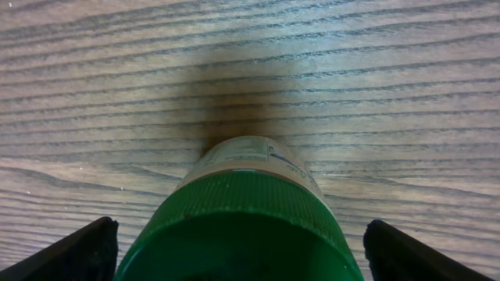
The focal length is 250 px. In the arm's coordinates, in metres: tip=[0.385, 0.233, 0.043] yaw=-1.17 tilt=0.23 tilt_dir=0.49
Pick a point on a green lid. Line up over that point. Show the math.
Green lid: pixel (242, 226)
Spot straight below the gripper: (249, 184)
Error right in the picture: about 0.000 m
Error up in the picture: about 0.024 m (as if seen from straight overhead; perspective puts the point's pixel below the landing spot)
Picture right, in the arm's axes = (cos(yaw), sin(yaw)) = (cos(-1.17), sin(-1.17)) = (0.390, -0.921)
Picture up, in the arm's axes = (-sin(yaw), cos(yaw)) = (0.921, 0.390)
Move = error right * picture right + error up * picture up = 0.000 * (0.390, -0.921) + 0.024 * (0.921, 0.390) = (0.022, 0.009) m
New position = tip + move = (0.385, 0.233) + (0.022, 0.009) = (0.407, 0.242) m
Length of the move = sqrt(0.022^2 + 0.009^2) = 0.024 m
Lined up before moving (within 0.02 m)? 0.024 >= 0.02, so no
